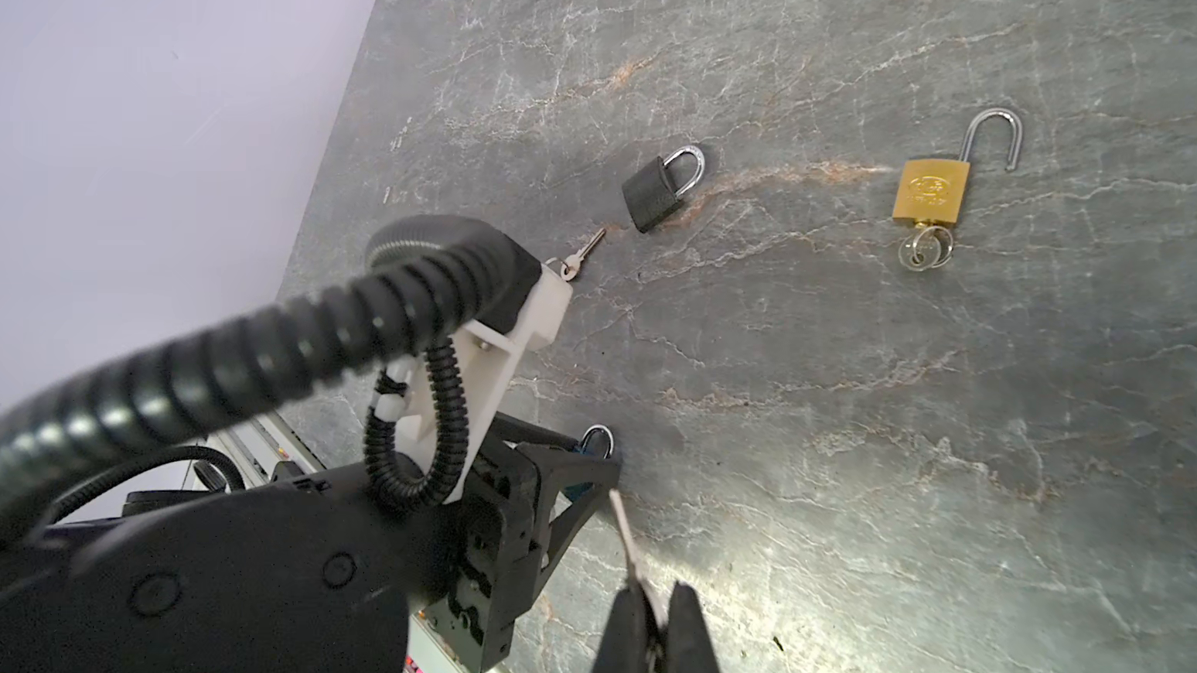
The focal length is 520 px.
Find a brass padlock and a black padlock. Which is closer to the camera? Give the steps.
Brass padlock: pixel (932, 181), depth ≈ 21.3 cm
Black padlock: pixel (649, 191), depth ≈ 29.2 cm
Compare the depths: 21.3 < 29.2
Closer to the camera: brass padlock
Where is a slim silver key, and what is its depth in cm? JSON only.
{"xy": [577, 258], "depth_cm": 32.8}
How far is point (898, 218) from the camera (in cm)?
22.0
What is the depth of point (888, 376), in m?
0.22
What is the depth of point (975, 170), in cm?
21.4
